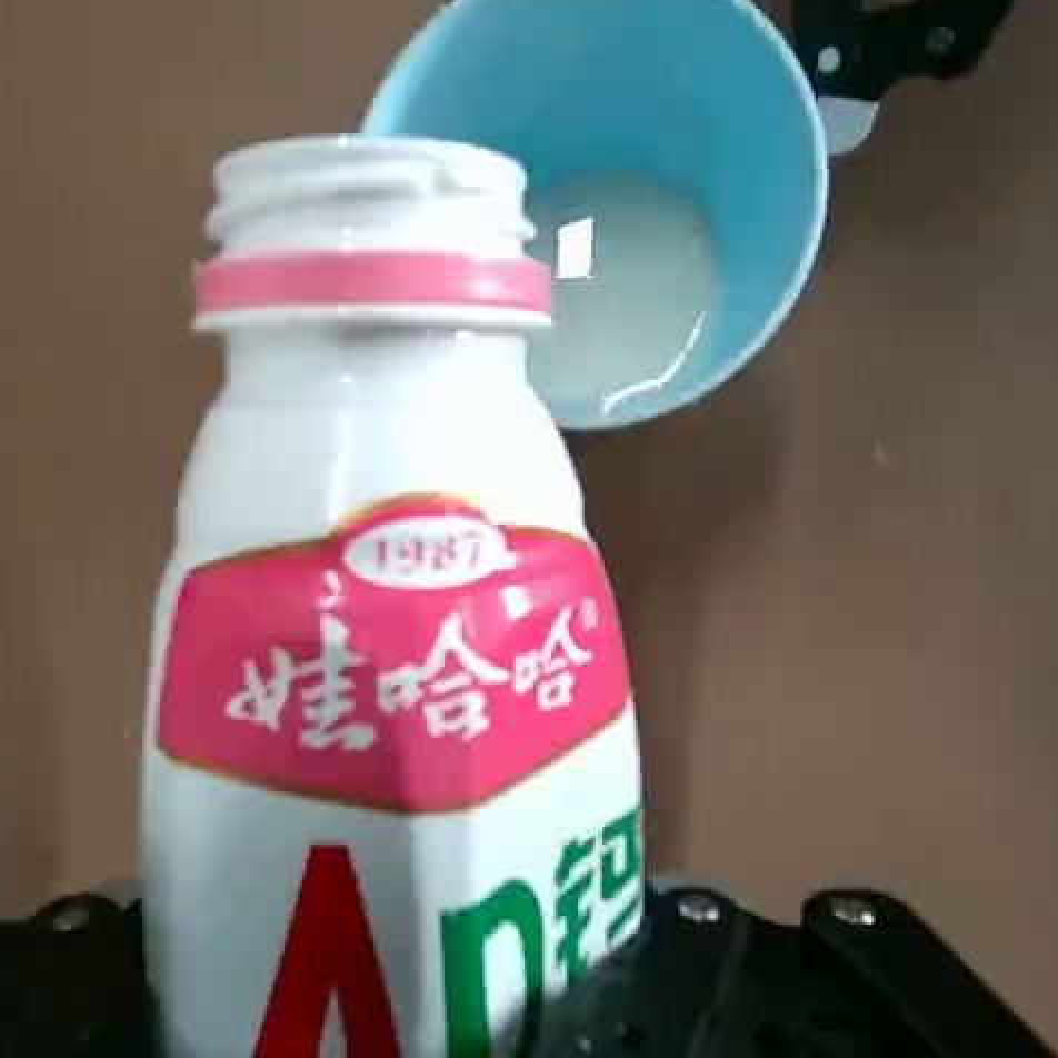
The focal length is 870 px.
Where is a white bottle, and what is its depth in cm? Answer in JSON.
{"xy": [394, 841], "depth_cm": 7.6}
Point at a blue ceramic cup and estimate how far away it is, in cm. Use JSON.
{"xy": [681, 90], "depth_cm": 16.2}
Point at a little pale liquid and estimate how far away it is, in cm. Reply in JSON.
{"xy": [625, 241], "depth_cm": 20.8}
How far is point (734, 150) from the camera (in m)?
0.165
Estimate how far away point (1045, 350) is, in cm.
20.3
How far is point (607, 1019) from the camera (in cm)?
7.8
